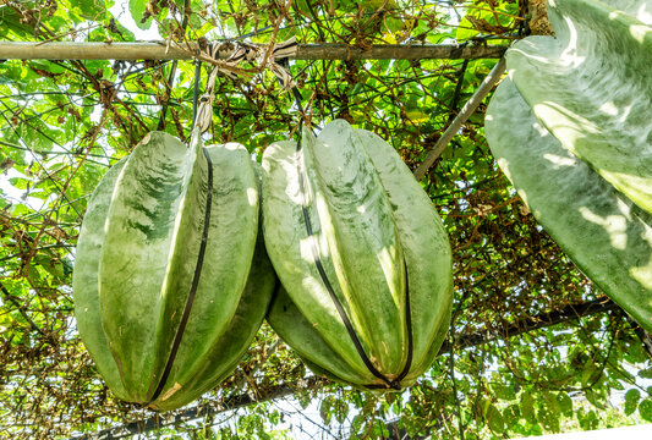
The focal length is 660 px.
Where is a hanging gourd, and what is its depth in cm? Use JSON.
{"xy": [171, 269], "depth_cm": 66.0}
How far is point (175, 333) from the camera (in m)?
0.671
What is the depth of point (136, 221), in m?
0.718
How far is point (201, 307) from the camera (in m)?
0.686
